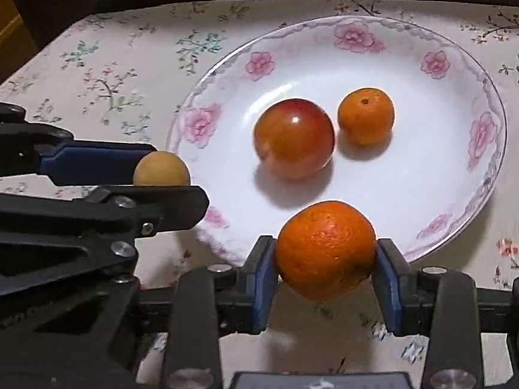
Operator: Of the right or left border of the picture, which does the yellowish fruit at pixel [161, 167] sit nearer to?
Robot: left
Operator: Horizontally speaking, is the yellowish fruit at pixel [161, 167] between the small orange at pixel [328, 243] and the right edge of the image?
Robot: no
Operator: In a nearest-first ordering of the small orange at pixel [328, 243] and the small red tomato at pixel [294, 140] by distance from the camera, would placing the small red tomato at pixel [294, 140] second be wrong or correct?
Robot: correct
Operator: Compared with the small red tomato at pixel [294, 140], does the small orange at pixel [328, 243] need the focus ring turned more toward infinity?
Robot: no
